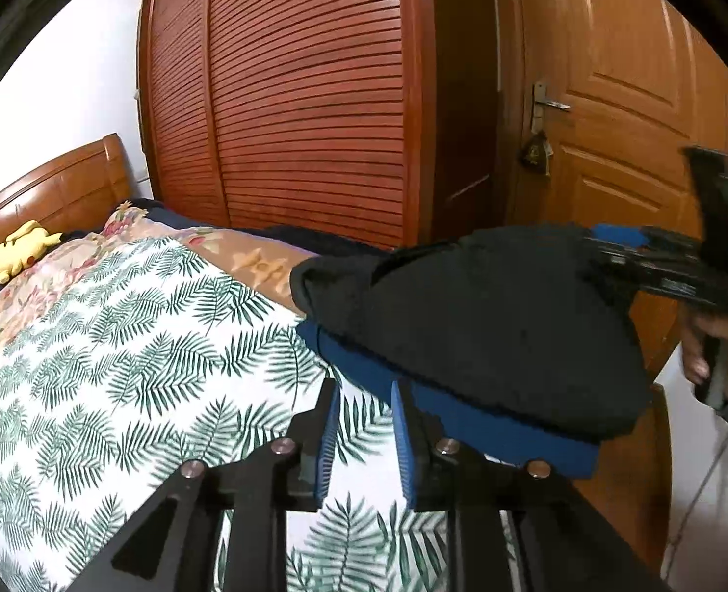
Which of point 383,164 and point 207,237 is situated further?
point 207,237

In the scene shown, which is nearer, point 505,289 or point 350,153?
point 505,289

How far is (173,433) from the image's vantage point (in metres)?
0.289

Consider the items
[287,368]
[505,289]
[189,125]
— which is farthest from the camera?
[189,125]

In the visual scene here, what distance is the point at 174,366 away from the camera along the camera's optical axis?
381 mm

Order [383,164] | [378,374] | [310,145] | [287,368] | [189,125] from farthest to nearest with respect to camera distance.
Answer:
[189,125]
[310,145]
[383,164]
[287,368]
[378,374]

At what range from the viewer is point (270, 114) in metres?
0.626

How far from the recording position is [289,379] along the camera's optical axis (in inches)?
13.83

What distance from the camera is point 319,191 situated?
2.177 feet

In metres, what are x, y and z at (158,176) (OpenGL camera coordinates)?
(-1.053, 0.625, -1.200)

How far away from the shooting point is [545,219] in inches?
33.62

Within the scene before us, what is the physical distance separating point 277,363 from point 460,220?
542 millimetres

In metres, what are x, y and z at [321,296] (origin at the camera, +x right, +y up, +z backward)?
(-0.039, 0.000, -0.276)

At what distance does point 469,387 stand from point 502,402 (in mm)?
30

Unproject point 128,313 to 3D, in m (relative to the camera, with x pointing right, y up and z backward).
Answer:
(-0.477, -0.028, -0.473)

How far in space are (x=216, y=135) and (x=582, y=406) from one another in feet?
3.458

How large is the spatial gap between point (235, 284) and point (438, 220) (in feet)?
1.315

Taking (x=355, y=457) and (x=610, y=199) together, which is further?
(x=610, y=199)

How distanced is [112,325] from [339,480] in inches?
21.19

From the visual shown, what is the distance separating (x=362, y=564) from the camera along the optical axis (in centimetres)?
17.1

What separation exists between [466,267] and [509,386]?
11.2 cm

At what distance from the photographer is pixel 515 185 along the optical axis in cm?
86.2

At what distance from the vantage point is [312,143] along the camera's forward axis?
605 millimetres
